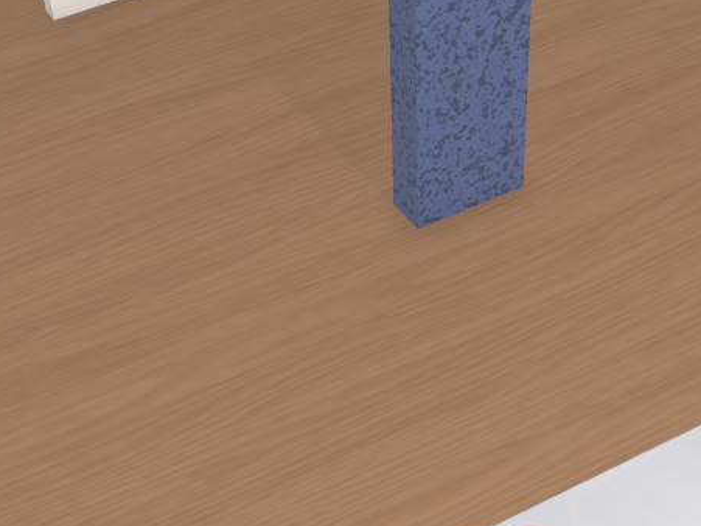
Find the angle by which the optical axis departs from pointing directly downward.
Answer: 49°.
